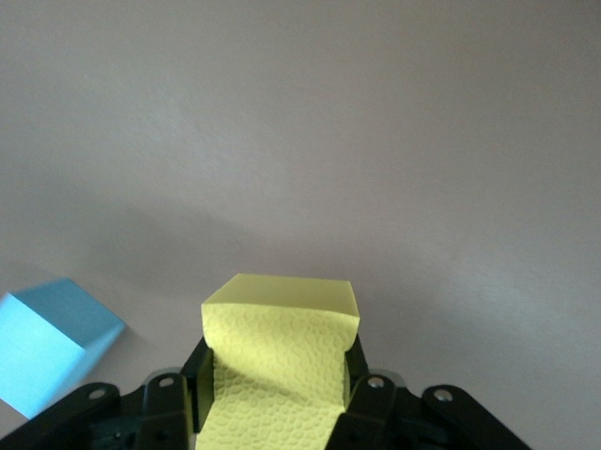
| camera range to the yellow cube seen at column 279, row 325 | 13.7 centimetres. |
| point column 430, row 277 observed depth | 30.3 centimetres. |
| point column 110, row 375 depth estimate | 29.6 centimetres. |
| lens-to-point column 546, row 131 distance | 30.0 centimetres. |
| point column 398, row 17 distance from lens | 29.2 centimetres. |
